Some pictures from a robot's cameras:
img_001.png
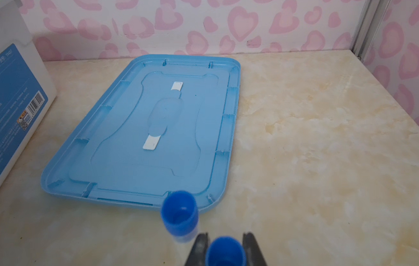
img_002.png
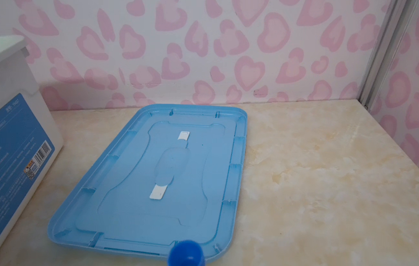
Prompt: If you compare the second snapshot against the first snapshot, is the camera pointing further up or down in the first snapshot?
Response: down

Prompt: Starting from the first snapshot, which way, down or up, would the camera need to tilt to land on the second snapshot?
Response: up

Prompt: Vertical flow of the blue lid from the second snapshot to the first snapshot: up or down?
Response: up

